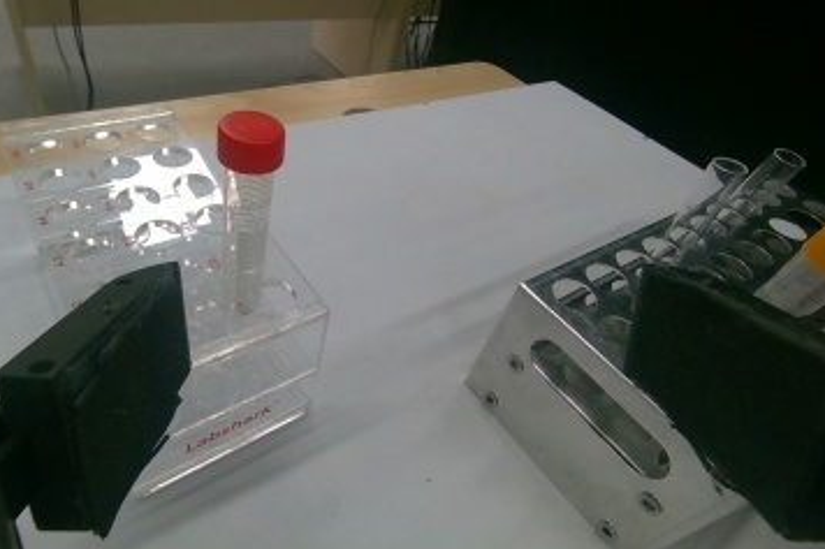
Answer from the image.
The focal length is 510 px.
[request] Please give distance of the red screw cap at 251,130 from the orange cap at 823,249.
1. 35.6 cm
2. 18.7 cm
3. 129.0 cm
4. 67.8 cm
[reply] 2
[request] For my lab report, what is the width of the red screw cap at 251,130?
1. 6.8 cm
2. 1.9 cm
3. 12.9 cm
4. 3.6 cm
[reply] 2
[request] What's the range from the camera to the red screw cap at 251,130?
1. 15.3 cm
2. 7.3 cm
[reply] 1
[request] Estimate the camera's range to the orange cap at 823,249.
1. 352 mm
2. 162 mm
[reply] 2
